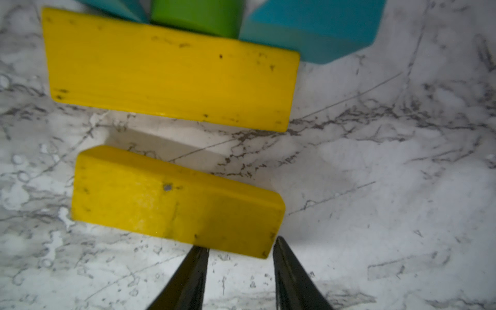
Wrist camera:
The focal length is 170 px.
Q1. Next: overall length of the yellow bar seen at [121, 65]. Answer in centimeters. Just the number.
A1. 8.8

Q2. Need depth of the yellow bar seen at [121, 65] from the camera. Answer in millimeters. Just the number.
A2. 61

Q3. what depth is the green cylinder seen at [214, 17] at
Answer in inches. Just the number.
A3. 2.4

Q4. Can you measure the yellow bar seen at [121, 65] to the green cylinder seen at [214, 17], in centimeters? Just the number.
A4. 3.6

